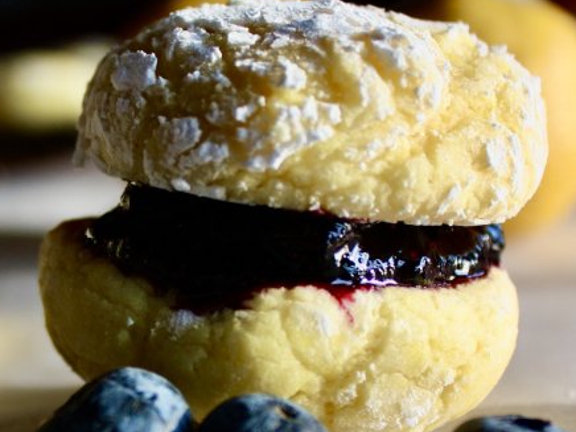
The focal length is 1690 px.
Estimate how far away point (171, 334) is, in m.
0.167
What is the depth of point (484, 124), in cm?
16.7
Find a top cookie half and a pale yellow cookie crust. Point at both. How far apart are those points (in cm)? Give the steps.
Top cookie half: at (319, 114), depth ≈ 16.0 cm
Pale yellow cookie crust: at (289, 344), depth ≈ 16.4 cm
Gap across the image ≈ 2.2 cm
Depth gap = 16.4 - 16.0 = 0.4 cm
Distance = sqrt(gap across the image^2 + depth gap^2) = sqrt(2.2^2 + 0.4^2) = 2.2 cm
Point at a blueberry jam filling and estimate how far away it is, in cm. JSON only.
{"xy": [276, 249], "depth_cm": 16.5}
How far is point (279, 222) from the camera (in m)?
0.165
